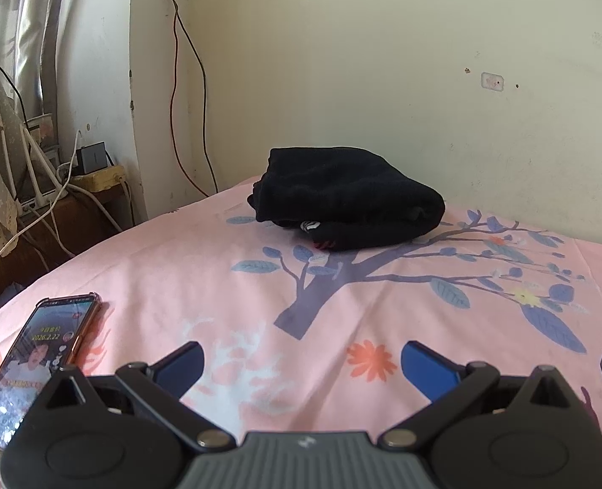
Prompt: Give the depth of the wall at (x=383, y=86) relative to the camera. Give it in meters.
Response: ~0.415 metres

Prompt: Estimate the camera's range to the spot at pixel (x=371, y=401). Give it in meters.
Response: ~0.160 metres

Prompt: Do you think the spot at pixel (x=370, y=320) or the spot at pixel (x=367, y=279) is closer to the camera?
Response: the spot at pixel (x=370, y=320)

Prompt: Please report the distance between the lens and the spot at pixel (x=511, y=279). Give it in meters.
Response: ~0.261 metres

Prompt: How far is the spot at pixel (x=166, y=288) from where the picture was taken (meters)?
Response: ~0.275 metres

